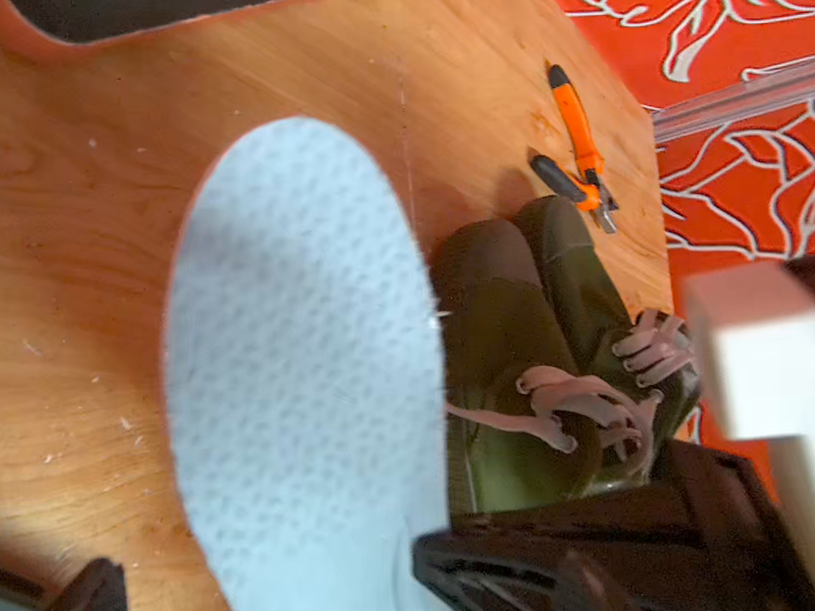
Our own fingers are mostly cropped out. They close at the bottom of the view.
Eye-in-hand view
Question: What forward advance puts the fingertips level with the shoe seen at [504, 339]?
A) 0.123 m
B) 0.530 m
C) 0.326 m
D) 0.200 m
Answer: D)

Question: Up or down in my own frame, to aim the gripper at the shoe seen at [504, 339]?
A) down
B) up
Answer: A)

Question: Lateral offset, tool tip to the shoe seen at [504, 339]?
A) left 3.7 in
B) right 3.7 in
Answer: B)

